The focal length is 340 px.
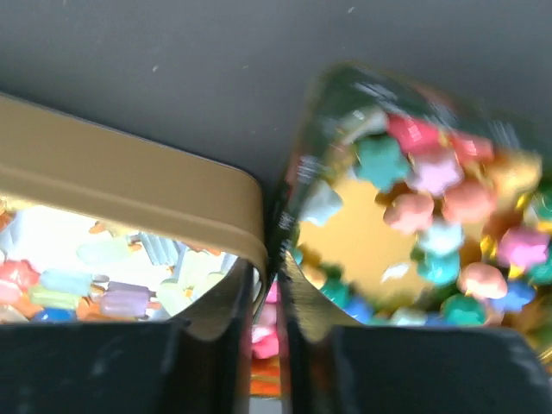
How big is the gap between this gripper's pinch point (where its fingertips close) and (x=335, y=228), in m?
0.039

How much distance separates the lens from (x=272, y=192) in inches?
6.73

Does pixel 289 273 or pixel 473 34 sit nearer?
pixel 289 273

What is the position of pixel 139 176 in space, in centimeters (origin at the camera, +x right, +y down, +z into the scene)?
(-5.3, -1.3, 13.1)

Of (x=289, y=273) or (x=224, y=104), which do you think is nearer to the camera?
(x=289, y=273)

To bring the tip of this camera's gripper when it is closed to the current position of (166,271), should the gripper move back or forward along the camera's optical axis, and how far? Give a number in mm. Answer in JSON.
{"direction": "forward", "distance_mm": 27}

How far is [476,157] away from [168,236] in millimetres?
131

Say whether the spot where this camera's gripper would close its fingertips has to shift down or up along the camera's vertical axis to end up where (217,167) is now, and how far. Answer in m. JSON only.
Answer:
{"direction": "up", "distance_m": 0.039}

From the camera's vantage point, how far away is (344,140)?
0.141 metres

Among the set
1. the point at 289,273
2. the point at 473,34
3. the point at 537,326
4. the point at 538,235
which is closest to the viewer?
the point at 289,273

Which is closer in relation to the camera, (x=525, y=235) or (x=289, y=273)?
(x=289, y=273)

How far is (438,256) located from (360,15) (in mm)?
119

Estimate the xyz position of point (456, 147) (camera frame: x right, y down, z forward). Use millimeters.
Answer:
(76, -26, 141)

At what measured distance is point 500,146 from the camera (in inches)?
5.18

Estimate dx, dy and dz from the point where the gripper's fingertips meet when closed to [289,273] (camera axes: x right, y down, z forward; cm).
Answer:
(0.8, 0.1, -3.9)

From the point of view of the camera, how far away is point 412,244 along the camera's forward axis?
0.173 metres

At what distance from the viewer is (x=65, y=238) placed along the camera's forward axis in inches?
6.41

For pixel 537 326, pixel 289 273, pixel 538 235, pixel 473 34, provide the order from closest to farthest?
1. pixel 289 273
2. pixel 473 34
3. pixel 538 235
4. pixel 537 326

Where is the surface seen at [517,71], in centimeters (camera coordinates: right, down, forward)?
(10.2, -5.8, 14.0)

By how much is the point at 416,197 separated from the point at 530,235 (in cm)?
5.9

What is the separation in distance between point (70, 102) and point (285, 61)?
0.304 ft

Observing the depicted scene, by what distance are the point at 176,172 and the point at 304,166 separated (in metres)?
0.054

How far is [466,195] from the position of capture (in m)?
0.149

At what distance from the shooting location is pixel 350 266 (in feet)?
0.590

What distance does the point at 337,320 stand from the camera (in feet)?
0.245

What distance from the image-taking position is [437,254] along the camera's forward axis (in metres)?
0.171

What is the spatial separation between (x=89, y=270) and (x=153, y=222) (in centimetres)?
8.3
